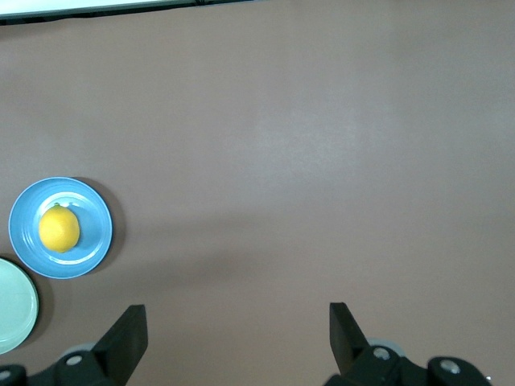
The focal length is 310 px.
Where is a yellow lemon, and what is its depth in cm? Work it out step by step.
Location: (60, 229)
Opposite edges: (43, 213), (75, 245)
Size in the image = sqrt((75 - 43)^2 + (245 - 213)^2) = 45 px
Real size ≈ 8.0 cm
Depth = focal length * real size / size in the image = 310 * 8.0 / 45 = 55.1 cm
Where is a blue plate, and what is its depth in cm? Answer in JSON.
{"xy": [94, 241], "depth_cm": 61.3}
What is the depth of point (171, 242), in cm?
62.0
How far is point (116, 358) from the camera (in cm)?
11.8
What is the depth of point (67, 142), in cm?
61.0
